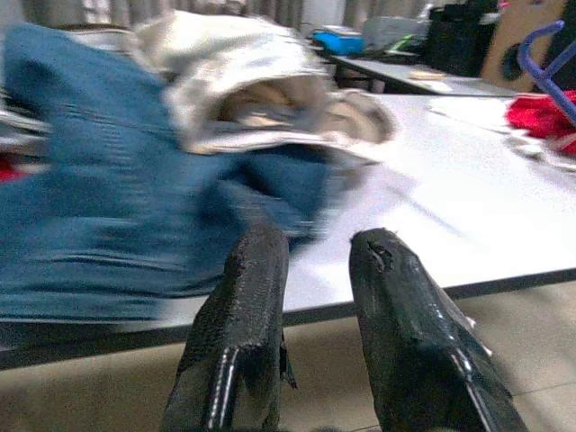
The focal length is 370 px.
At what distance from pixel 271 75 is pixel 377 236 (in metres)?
0.241

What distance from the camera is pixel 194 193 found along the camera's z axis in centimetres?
23.8

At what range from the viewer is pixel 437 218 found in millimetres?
386

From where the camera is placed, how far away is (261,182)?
0.317m

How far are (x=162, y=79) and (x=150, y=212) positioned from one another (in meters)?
0.242

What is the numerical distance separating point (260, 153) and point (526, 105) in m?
0.602

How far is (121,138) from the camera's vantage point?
28.6 cm

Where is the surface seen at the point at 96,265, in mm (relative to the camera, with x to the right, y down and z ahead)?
(-101, 25, 193)

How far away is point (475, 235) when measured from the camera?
14.27 inches

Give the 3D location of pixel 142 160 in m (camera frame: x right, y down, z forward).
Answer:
(-0.110, -0.043, 0.276)

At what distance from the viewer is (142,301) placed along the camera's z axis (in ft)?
0.667

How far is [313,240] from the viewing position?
1.066ft

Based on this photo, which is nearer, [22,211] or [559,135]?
[22,211]

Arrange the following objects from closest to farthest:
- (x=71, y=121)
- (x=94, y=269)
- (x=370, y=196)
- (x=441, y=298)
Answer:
(x=441, y=298) < (x=94, y=269) < (x=71, y=121) < (x=370, y=196)

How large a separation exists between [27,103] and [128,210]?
0.154 meters

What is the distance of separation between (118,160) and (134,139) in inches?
1.23

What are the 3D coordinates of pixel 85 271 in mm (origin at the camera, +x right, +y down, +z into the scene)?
(-106, 28, 192)

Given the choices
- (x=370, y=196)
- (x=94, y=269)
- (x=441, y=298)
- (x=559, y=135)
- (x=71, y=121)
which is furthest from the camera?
(x=559, y=135)

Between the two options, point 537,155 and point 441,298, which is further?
point 537,155

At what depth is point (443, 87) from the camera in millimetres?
1122

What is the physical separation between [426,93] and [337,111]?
694 millimetres

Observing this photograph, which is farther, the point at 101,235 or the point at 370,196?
the point at 370,196

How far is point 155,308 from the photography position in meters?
0.206
